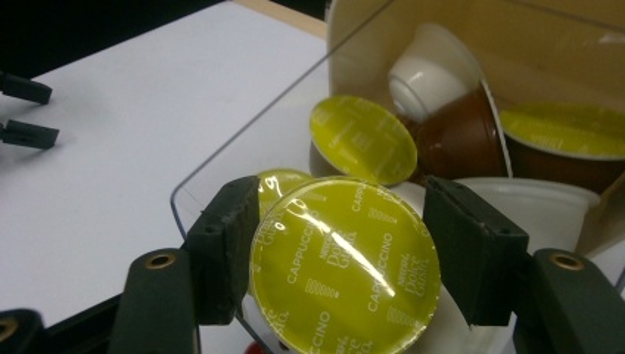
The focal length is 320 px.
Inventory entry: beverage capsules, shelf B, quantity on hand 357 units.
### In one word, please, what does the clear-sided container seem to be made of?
Plastic

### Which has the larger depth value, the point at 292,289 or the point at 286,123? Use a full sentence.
In this photo, of the point at 292,289 and the point at 286,123, the more distant one is the point at 286,123.

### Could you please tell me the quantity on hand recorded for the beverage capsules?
The recorded quantity on hand is 357 units.

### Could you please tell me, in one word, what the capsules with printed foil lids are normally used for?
Brewing

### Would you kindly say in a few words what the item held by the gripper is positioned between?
Two black gripper fingers

